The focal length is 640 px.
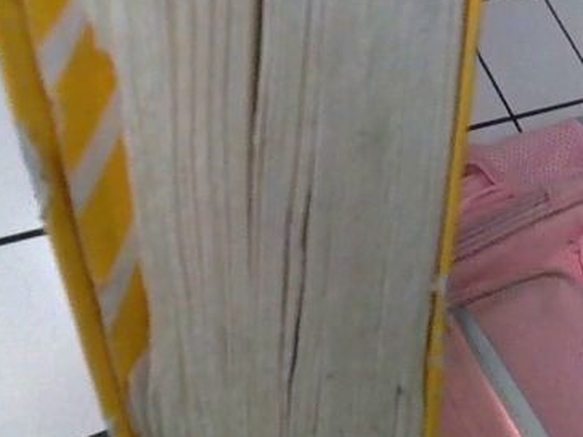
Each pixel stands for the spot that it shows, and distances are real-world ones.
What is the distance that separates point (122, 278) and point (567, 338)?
29.5 centimetres

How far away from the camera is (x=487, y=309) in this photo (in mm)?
293

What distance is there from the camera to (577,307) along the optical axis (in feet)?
1.03

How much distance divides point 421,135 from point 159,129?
0.86 inches

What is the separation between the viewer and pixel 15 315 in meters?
0.28

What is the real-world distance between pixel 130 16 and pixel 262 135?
0.01 meters

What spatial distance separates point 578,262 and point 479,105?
14.6cm

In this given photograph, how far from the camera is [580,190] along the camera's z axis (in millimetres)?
359

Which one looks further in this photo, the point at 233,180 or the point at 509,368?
the point at 509,368

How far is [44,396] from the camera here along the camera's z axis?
0.877ft

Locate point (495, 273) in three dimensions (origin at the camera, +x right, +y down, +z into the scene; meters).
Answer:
(0.102, 0.028, 0.318)

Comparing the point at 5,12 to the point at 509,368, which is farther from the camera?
the point at 509,368

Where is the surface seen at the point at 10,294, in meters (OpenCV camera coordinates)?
(-0.127, 0.034, 0.280)

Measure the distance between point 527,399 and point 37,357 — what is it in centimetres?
21.7

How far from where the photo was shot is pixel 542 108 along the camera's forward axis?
0.47 m

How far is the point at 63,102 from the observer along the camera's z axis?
50 millimetres

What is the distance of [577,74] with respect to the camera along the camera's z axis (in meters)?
0.50

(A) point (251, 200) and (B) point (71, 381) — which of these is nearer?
(A) point (251, 200)

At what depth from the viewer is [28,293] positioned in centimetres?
28.3

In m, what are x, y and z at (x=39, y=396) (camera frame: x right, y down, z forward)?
(-0.109, 0.077, 0.267)
